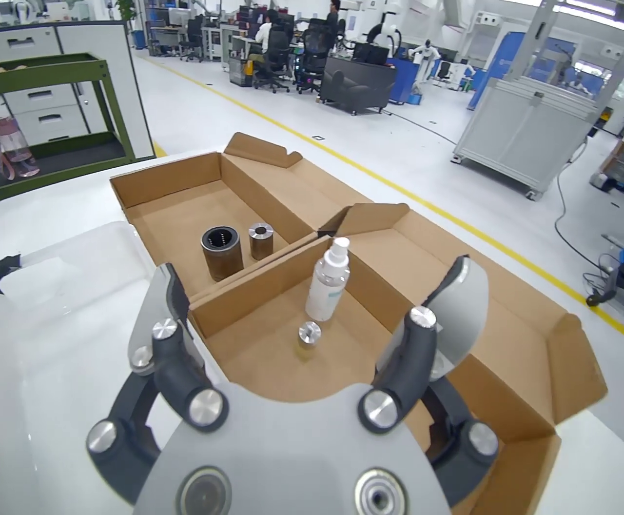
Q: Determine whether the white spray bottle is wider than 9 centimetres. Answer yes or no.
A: no
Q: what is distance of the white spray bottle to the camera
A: 25.8 centimetres
